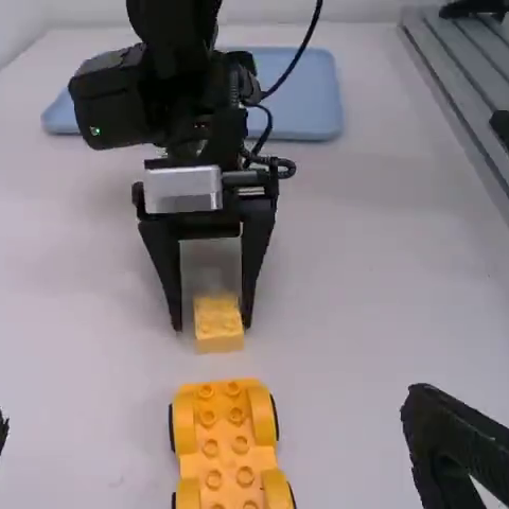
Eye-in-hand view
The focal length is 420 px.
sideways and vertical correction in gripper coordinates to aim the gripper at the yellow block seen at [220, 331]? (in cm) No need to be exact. Right by 1 cm, down by 10 cm.
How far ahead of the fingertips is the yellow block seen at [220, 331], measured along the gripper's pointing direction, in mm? 163 mm.
